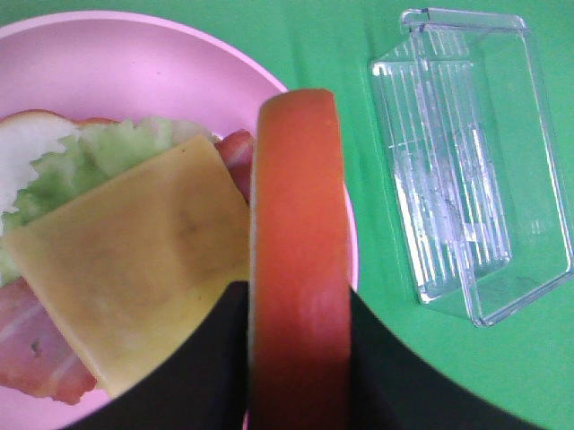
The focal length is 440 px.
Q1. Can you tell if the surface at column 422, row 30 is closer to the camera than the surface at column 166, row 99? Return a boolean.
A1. False

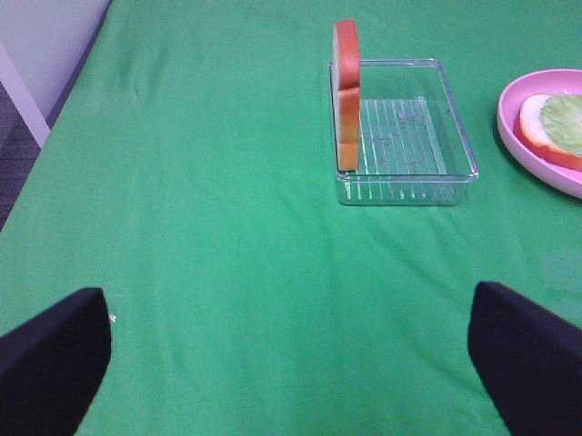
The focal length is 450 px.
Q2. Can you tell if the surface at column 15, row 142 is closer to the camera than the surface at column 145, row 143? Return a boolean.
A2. False

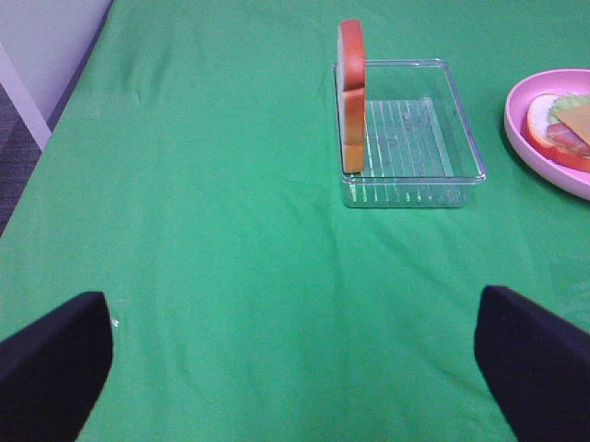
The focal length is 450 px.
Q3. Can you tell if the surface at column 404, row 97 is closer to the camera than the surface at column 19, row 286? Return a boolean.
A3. False

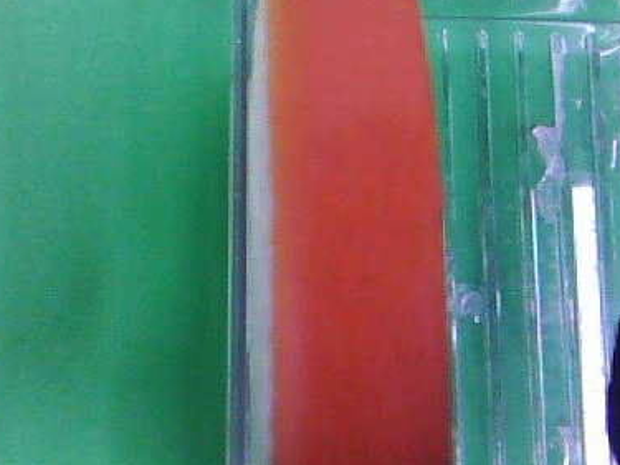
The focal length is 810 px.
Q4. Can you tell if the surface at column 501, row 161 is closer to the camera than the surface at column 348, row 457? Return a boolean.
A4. False

